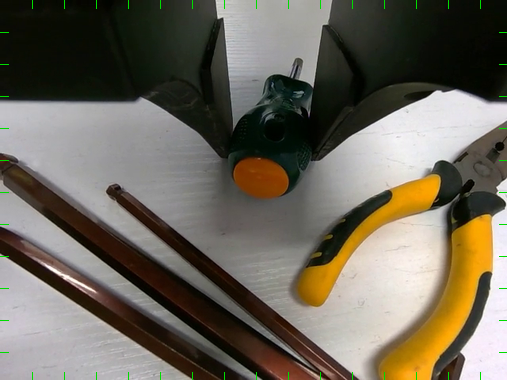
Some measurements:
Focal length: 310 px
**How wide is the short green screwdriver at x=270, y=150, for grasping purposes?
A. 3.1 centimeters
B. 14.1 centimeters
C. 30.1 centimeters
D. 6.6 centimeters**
A. 3.1 centimeters

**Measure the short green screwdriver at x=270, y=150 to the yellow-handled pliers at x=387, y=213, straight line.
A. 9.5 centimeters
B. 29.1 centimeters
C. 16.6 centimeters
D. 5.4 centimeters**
D. 5.4 centimeters

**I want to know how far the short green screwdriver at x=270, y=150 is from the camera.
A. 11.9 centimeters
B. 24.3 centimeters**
A. 11.9 centimeters

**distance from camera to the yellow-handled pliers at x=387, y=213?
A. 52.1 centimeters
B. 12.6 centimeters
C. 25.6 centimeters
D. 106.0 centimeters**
B. 12.6 centimeters

